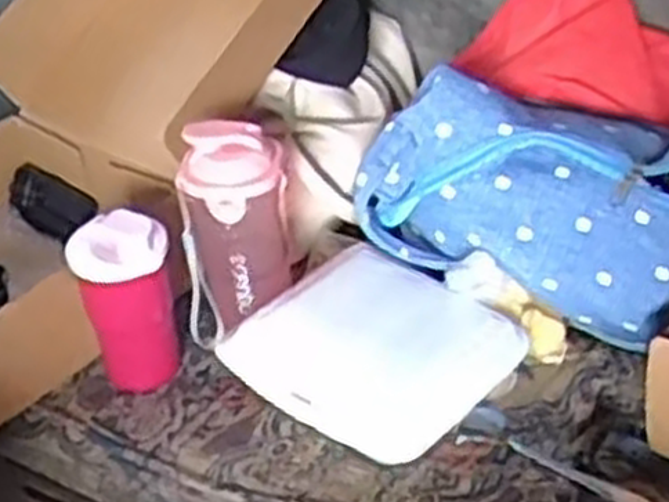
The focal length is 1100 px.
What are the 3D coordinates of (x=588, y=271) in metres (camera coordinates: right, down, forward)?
(0.187, 0.015, 0.801)

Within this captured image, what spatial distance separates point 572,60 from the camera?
2.980ft

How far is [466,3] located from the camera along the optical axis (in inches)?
42.69

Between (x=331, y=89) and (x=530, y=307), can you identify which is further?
(x=331, y=89)

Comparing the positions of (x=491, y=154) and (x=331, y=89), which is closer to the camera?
(x=491, y=154)

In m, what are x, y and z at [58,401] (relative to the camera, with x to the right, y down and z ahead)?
(-0.220, 0.120, 0.887)

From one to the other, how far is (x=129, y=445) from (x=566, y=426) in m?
0.330

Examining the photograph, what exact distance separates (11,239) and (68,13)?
0.721ft

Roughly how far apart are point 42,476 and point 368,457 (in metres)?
0.287

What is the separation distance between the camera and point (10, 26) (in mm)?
1023

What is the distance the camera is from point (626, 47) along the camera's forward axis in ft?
2.982

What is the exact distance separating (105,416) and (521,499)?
1.081 ft

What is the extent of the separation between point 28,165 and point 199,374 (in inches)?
11.95

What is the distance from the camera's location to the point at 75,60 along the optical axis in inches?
40.77

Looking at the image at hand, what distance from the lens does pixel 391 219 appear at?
86.2cm

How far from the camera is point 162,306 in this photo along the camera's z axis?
2.826ft

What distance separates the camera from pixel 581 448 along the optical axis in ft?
2.621

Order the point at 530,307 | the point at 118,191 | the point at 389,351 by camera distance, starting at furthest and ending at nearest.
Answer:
the point at 118,191 > the point at 530,307 > the point at 389,351

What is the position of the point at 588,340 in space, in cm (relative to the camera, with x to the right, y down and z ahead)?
(20.4, 7.2, 87.7)

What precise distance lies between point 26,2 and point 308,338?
1.590 ft

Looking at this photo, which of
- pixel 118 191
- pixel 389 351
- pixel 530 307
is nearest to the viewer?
pixel 389 351

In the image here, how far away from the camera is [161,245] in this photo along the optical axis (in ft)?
2.684

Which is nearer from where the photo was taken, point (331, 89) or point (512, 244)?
point (512, 244)
